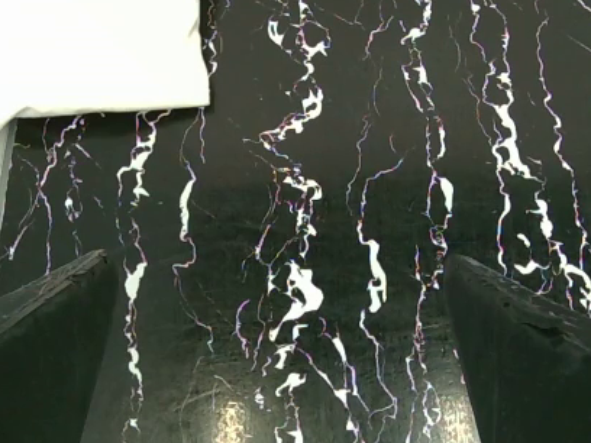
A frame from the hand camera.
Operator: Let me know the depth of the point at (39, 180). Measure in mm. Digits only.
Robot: 445
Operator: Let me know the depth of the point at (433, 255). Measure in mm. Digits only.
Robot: 413
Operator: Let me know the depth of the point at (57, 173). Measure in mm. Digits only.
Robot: 446
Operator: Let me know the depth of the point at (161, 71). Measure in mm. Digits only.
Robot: 439
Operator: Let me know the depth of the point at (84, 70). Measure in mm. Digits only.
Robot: 432
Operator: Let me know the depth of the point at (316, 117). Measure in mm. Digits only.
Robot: 447
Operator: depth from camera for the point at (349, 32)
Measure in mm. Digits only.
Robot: 466
